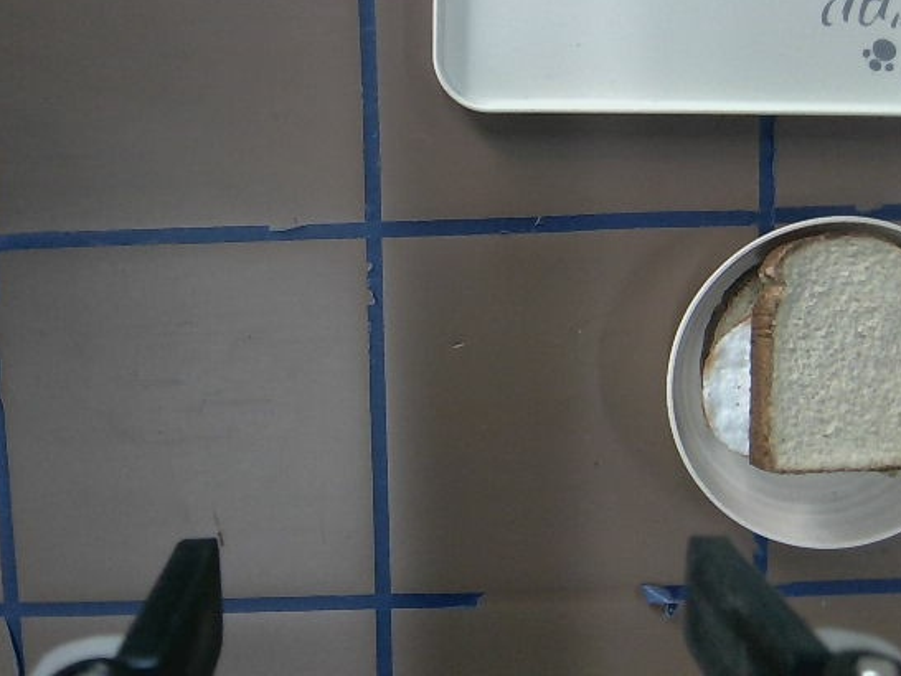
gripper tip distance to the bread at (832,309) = 38.2 cm
